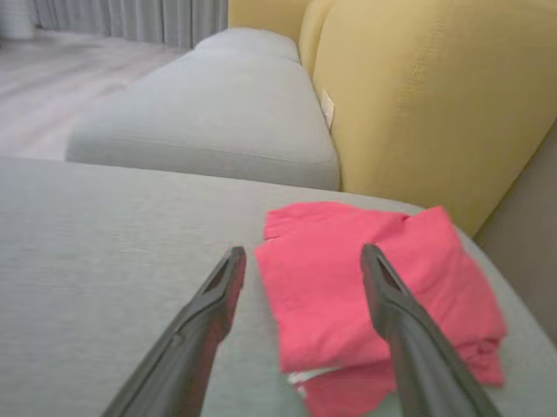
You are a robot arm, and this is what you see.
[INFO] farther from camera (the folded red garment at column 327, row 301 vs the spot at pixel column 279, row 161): the spot at pixel column 279, row 161
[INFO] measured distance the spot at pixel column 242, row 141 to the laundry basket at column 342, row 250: can't see any laundry basket
